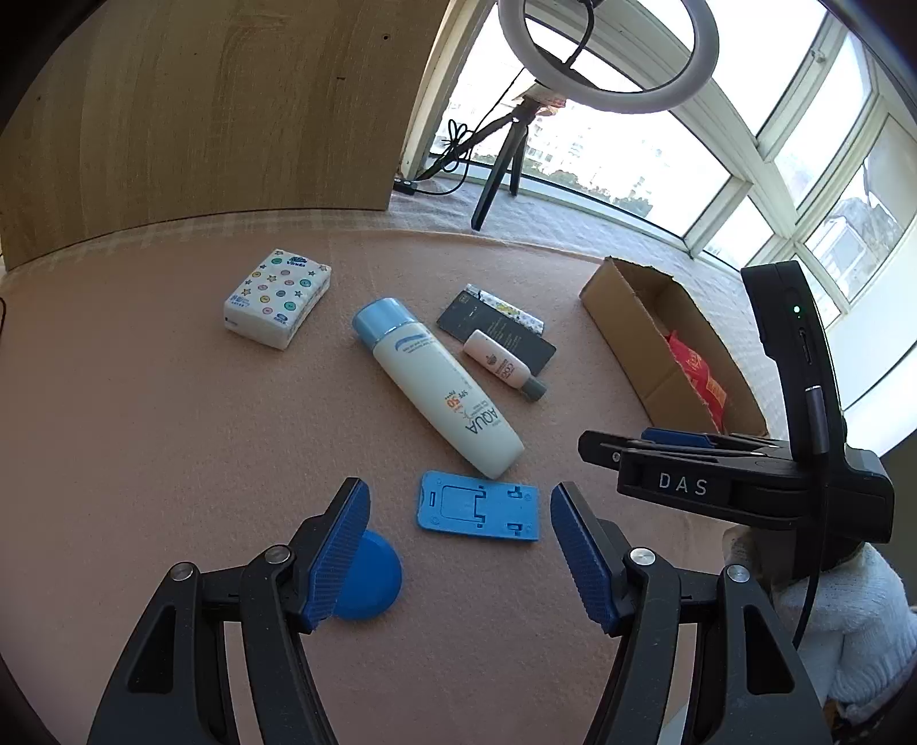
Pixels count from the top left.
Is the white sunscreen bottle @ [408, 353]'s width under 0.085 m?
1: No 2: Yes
2: Yes

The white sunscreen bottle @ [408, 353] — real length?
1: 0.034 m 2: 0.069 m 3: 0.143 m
3: 0.143 m

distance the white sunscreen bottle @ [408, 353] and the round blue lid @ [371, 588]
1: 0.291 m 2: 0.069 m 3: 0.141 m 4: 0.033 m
3: 0.141 m

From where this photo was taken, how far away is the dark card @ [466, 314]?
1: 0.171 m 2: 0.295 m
2: 0.295 m

